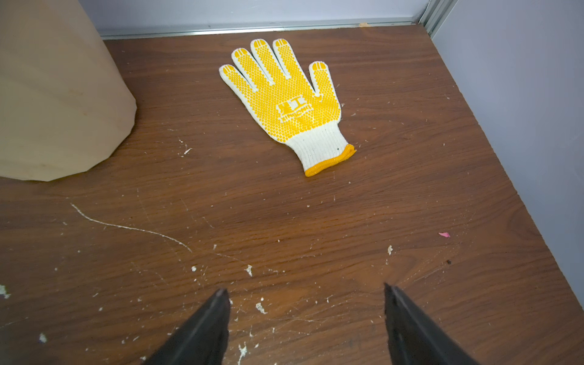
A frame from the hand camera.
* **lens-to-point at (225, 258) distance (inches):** 9
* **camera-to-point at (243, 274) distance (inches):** 9
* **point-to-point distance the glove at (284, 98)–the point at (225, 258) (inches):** 8
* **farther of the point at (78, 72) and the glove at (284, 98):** glove at (284, 98)
